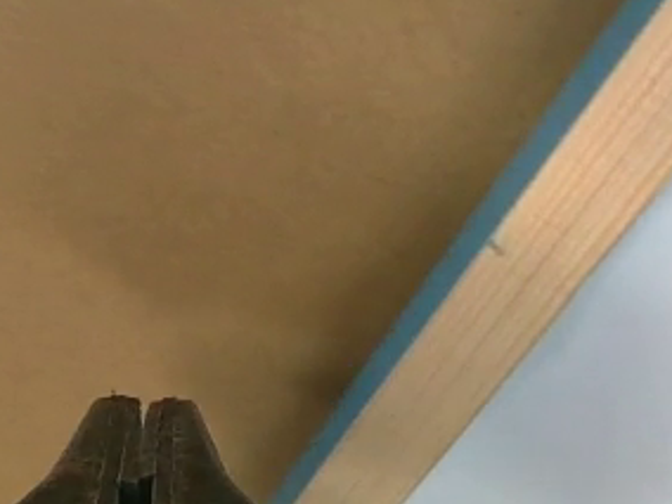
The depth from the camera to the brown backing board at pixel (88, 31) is 15.4 cm.
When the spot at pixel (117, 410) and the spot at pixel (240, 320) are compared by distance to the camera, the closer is the spot at pixel (117, 410).
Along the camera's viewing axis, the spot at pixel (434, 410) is 14.4 cm out.
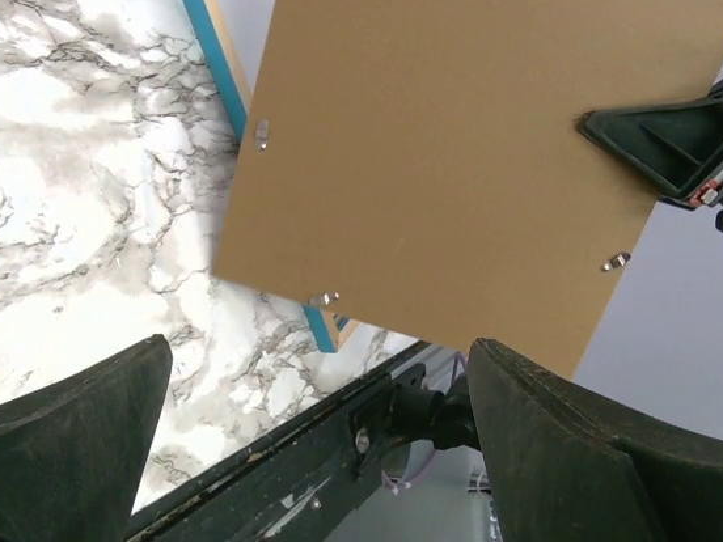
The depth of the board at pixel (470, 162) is 37.2 cm.
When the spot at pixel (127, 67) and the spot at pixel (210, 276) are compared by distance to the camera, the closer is the spot at pixel (127, 67).
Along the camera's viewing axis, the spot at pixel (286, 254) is 39.4 cm out.
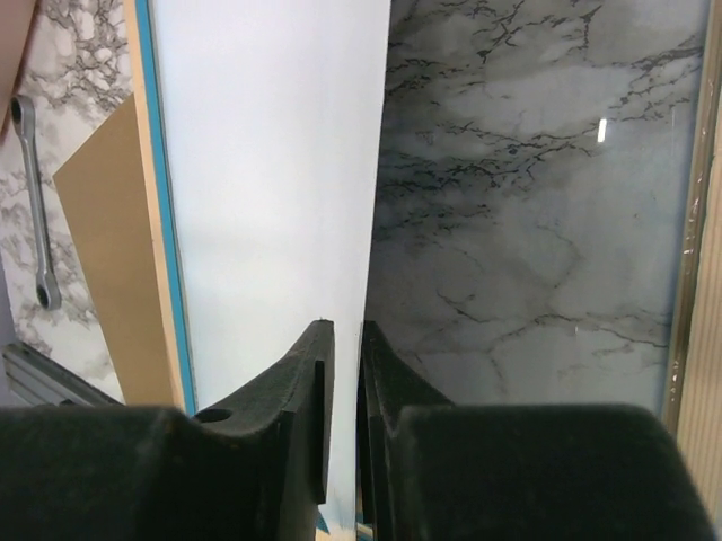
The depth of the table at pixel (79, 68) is 38.0 cm.
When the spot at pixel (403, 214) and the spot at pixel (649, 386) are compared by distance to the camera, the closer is the spot at pixel (649, 386).
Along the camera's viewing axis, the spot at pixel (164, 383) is 39.4 cm out.
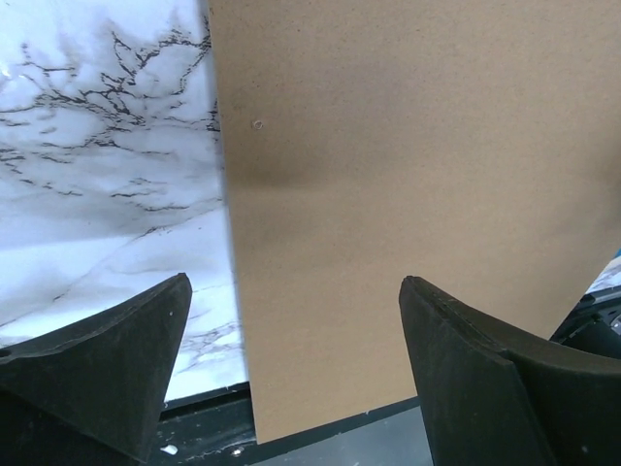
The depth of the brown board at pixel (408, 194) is 20.0 cm.
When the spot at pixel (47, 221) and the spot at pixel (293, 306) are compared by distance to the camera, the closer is the spot at pixel (47, 221).
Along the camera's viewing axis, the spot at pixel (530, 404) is 6.2 cm out.
